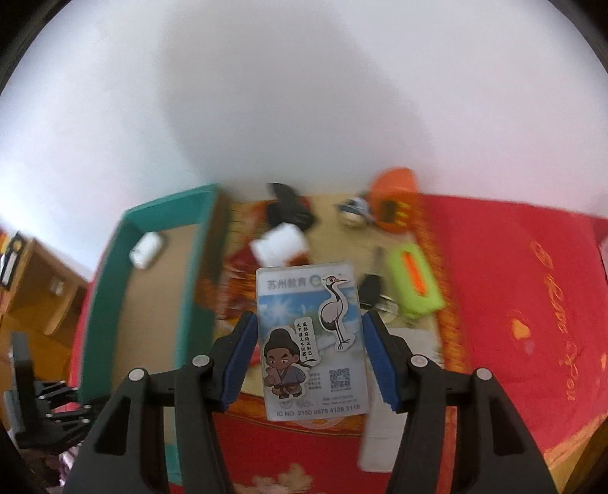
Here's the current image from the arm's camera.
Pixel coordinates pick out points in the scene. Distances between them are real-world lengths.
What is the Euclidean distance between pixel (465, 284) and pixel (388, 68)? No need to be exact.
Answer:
22 centimeters
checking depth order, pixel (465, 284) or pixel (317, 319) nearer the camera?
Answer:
Pixel (317, 319)
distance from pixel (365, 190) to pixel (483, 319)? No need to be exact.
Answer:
19 centimeters
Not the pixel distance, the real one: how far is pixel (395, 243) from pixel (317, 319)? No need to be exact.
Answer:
16 centimeters
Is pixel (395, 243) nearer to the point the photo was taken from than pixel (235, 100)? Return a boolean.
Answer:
False
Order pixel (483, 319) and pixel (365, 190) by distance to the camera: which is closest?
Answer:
Pixel (483, 319)
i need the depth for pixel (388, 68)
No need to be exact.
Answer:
15 centimeters
